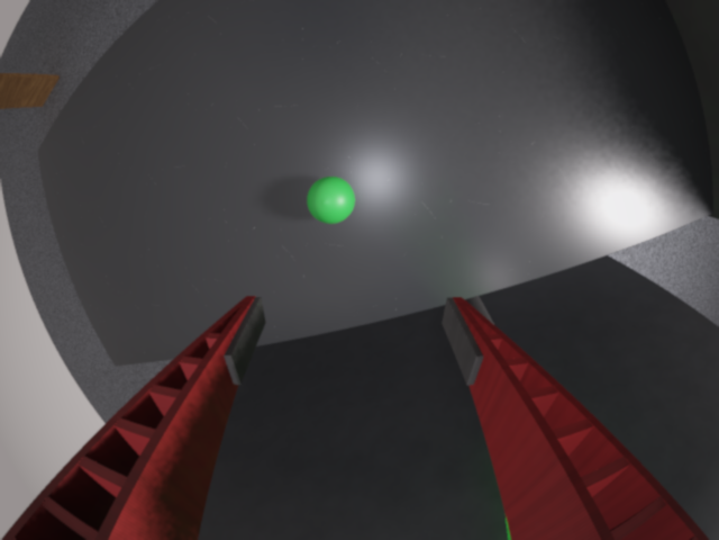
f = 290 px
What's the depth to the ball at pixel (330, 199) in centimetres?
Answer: 36.5
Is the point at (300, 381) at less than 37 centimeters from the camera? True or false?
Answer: False.
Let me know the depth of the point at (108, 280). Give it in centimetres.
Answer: 56.6
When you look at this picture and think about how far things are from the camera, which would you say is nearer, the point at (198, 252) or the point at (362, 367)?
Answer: point at (198, 252)
